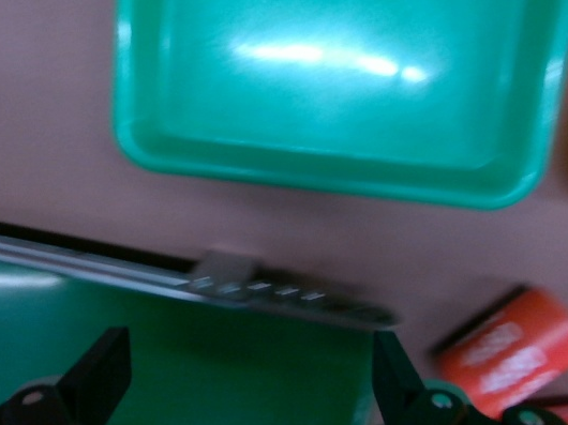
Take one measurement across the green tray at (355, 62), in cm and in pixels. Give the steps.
True span ≈ 25.3 cm
Edge pixels: (116, 70), (566, 70)
Span in the image = 566 − 116 = 450 px
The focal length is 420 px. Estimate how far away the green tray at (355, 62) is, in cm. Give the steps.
Distance from the camera = focal length × true span / span in the image = 420 × 25.3 / 450 = 23.6 cm
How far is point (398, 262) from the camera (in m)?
0.28
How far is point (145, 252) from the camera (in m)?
0.29
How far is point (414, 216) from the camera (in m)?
0.27
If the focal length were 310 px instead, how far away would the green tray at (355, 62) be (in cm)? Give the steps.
Distance from the camera = focal length × true span / span in the image = 310 × 25.3 / 450 = 17.4 cm
